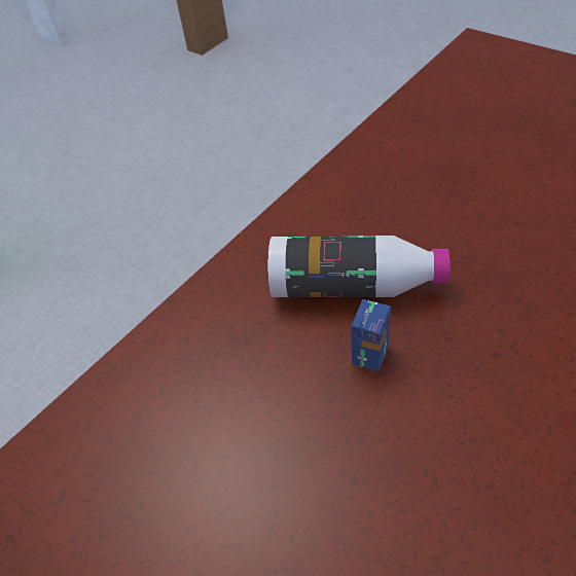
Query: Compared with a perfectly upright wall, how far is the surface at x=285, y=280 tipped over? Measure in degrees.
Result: 22
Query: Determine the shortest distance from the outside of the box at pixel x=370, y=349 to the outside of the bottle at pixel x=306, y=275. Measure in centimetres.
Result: 3.2
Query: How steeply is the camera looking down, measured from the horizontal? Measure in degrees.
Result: 49
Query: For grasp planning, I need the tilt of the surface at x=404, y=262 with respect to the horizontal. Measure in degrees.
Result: 42
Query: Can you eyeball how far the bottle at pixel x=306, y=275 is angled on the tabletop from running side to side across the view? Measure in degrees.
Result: 4
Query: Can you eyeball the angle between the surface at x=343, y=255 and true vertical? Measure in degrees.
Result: 68
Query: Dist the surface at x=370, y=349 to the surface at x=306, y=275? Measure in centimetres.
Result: 8.8
